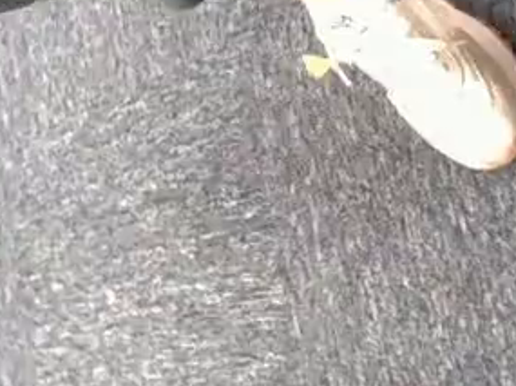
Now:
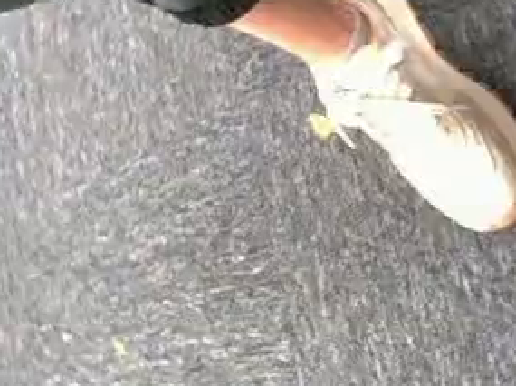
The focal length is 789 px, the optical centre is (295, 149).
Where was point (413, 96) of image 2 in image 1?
[411, 32]
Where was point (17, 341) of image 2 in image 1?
[6, 291]
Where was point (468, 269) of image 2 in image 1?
[464, 208]
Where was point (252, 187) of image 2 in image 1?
[243, 131]
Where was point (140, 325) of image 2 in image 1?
[131, 272]
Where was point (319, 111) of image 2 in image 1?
[314, 49]
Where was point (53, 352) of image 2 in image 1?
[43, 302]
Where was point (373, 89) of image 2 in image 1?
[371, 24]
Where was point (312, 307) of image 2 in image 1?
[306, 250]
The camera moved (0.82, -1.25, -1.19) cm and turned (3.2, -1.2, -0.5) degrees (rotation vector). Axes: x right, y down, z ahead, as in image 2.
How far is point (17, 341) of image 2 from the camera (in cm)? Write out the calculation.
In image 1: (6, 291)
Lens distortion: small
Corrected for the turn = (6, 291) rotated by (-3.2, 1.2, 0.5) degrees = (20, 333)
Parallax in y = 333 - 341 = -8 px, too small to triangulate
Depth ≈ 101.4 cm
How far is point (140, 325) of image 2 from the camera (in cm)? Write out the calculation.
In image 1: (131, 272)
Lens distortion: small
Corrected for the turn = (131, 272) rotated by (-3.2, 1.2, 0.5) degrees = (145, 316)
Parallax in y = 316 - 325 = -9 px, too small to triangulate
Depth ≈ 85.5 cm
